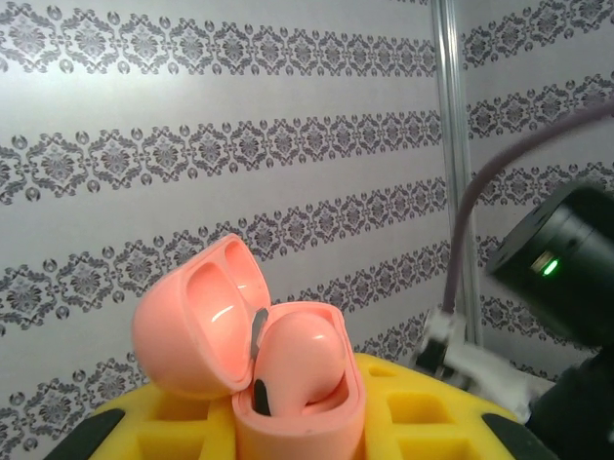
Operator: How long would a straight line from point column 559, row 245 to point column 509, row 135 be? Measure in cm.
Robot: 62.1 centimetres.
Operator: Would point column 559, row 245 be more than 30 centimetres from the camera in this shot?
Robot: No.
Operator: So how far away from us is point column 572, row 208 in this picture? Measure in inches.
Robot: 7.2 inches.
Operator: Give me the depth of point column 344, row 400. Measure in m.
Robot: 0.061 metres.
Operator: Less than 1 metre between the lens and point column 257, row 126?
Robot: Yes.
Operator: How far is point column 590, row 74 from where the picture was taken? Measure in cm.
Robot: 59.7 centimetres.
